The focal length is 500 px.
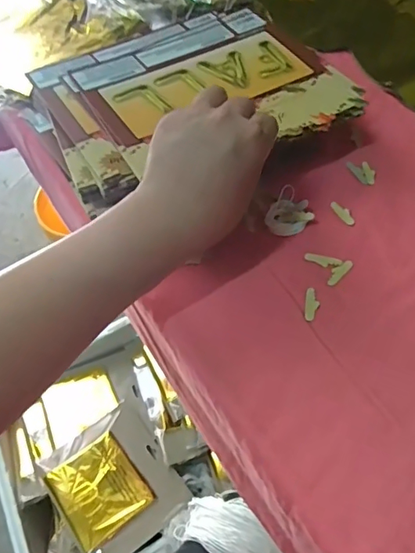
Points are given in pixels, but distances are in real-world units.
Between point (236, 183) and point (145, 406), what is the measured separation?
0.590 meters

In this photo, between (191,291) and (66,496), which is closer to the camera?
(191,291)

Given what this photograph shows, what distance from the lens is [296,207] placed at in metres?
0.387

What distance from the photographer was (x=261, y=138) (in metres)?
0.302

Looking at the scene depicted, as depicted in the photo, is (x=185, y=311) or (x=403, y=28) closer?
(x=185, y=311)

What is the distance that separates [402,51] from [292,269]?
30.1 centimetres

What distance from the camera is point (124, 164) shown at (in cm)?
36.4

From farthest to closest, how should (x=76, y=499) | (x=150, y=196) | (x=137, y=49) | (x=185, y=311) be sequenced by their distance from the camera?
(x=76, y=499) > (x=137, y=49) > (x=185, y=311) > (x=150, y=196)

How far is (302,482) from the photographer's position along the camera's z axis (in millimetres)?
270

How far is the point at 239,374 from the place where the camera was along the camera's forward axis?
311 millimetres

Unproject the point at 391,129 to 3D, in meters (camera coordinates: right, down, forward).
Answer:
(0.166, -0.132, 0.444)

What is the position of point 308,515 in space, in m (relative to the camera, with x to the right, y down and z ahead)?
(0.054, 0.128, 0.263)

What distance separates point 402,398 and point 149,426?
1.854ft

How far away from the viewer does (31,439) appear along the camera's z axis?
31.58 inches

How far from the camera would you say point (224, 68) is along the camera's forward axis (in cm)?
42.9

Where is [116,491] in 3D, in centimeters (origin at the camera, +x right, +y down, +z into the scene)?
(-13.4, 31.6, 72.8)

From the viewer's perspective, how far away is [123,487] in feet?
2.403

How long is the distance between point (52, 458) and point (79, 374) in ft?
0.481

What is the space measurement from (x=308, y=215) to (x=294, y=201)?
0.70 inches

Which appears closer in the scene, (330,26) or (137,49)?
(137,49)

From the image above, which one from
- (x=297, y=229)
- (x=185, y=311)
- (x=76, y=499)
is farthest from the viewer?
(x=76, y=499)

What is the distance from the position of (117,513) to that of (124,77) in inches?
23.01

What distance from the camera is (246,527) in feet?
1.427
